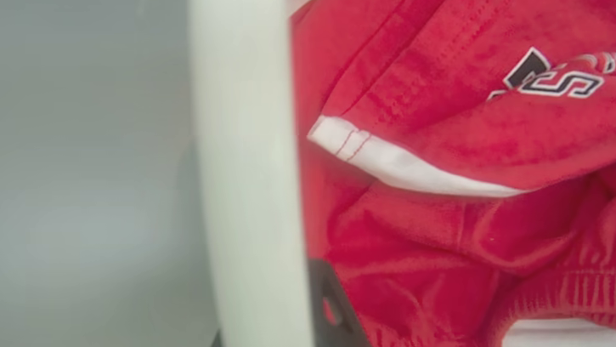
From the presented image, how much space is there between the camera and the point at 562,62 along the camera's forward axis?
0.580ft

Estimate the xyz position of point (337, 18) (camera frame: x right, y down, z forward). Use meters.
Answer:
(0.013, -0.065, 0.188)

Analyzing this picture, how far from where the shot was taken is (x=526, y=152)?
0.530ft

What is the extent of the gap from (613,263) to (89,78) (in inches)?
9.29

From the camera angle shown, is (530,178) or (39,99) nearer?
(530,178)

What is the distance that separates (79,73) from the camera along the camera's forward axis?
0.679 feet

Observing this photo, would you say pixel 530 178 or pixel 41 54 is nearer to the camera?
pixel 530 178

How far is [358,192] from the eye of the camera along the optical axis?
0.184 metres

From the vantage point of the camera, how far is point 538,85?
16.1 cm

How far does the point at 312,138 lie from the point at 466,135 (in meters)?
0.059

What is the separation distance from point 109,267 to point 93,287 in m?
0.013

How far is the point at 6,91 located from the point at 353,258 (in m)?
0.181

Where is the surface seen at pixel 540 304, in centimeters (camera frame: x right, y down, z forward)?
(9.2, 5.2, 15.9)

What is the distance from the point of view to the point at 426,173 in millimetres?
161

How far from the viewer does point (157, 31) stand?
215 millimetres

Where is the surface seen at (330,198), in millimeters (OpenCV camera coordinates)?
(10, 11, 183)

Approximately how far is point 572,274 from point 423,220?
58 mm

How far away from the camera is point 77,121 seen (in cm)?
20.5

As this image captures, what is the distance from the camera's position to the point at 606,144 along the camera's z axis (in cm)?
15.9

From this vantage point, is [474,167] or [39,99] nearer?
[474,167]

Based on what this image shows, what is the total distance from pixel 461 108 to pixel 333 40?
61 millimetres
